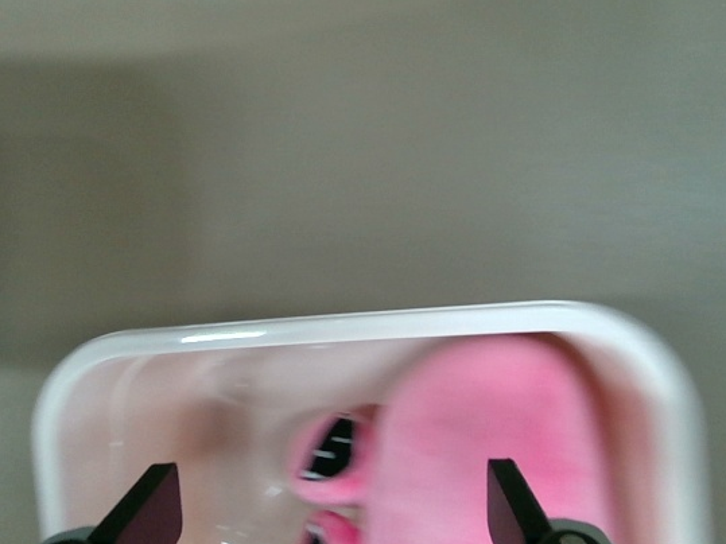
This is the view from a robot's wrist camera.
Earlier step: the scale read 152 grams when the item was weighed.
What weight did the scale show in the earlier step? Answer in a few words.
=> 152 grams
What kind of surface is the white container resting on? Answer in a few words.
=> A plain greyish surface
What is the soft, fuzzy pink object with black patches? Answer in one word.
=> Plush
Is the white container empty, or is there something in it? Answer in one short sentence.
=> The white container has something in it.
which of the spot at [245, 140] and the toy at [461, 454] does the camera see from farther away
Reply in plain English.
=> That would be the spot at [245, 140].
